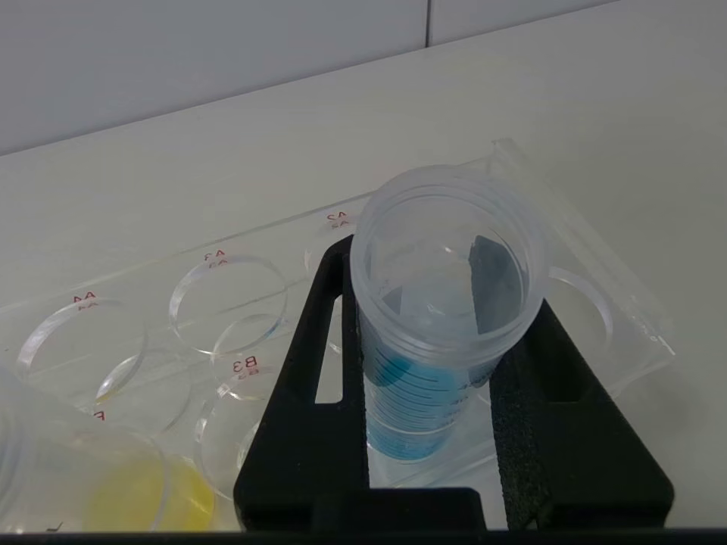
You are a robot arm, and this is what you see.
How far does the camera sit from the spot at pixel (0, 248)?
roughly 24 cm
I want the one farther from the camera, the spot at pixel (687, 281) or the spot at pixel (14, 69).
the spot at pixel (14, 69)
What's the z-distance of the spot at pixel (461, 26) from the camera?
roughly 34 cm
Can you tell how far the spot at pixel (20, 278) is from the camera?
roughly 23 cm
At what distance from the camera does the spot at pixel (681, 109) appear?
roughly 29 cm
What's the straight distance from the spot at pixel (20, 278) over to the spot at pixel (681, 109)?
roughly 37 cm
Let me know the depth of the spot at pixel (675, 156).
roughly 26 cm
